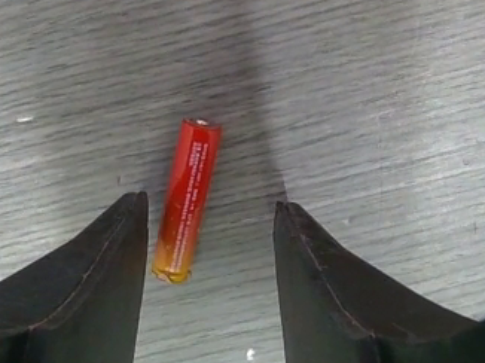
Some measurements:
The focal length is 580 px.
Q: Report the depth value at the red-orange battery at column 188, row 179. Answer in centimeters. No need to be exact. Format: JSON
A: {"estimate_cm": 14}
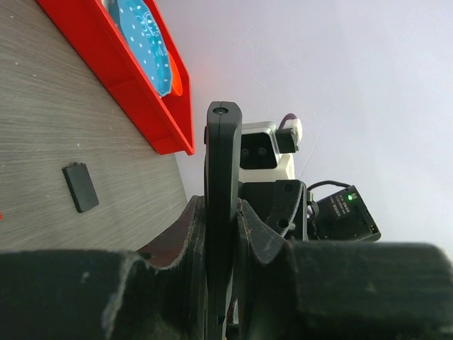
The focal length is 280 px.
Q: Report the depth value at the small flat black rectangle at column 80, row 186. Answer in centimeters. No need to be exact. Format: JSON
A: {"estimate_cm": 33}
